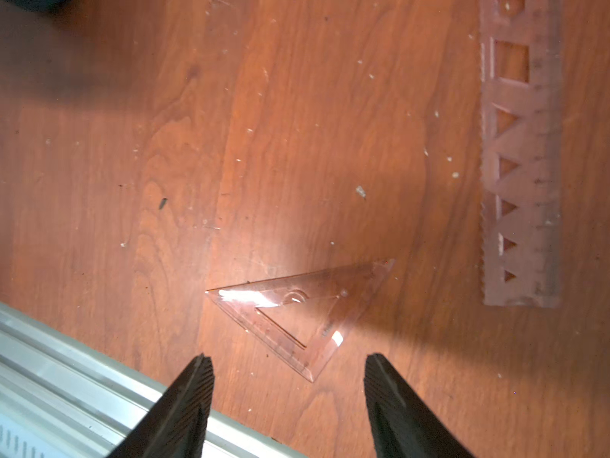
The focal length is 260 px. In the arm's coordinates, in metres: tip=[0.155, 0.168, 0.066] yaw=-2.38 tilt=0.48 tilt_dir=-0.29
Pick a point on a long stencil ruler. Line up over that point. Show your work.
Long stencil ruler: pixel (519, 26)
Where the gripper would land: (320, 311)
Gap right in the image ≈ 0.095 m
Gap up in the image ≈ 0.137 m
Image right, in the arm's axes = (cos(yaw), sin(yaw)) = (cos(-2.38), sin(-2.38)) = (-0.724, -0.690)
Image up, in the arm's axes = (-sin(yaw), cos(yaw)) = (0.690, -0.724)
Move = gap right × image right + gap up × image up = 0.095 × (-0.724, -0.690) + 0.137 × (0.690, -0.724) = (0.026, -0.165) m
Goal = tip + move = (0.155, 0.168) + (0.026, -0.165) = (0.181, 0.003) m
Distance to move = √(0.026² + (-0.165)²) = 0.167 m
Lined up already (within 0.02 m)? 0.167 ≥ 0.02, so no
